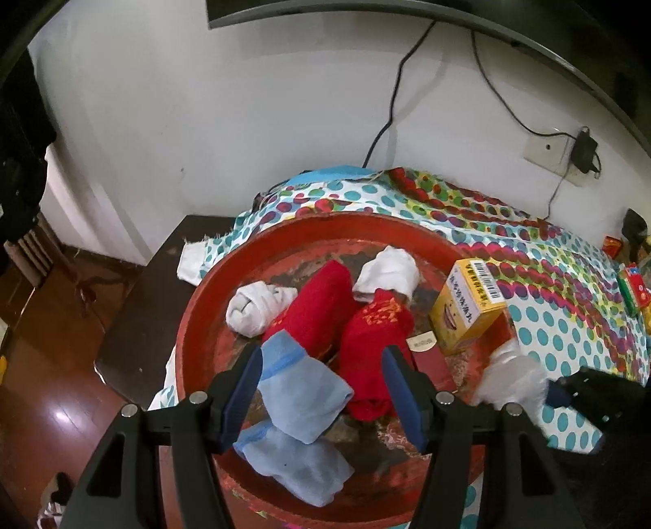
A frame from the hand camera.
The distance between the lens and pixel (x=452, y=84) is 0.257 metres.
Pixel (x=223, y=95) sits 0.354 metres from the camera.
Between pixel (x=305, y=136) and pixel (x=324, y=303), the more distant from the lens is pixel (x=305, y=136).
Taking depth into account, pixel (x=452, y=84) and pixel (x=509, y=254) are 0.281 metres apart.
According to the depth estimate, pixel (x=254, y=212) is 0.435 metres from the camera.
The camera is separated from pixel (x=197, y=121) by 0.407 metres.
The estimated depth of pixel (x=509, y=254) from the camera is 0.305 metres.
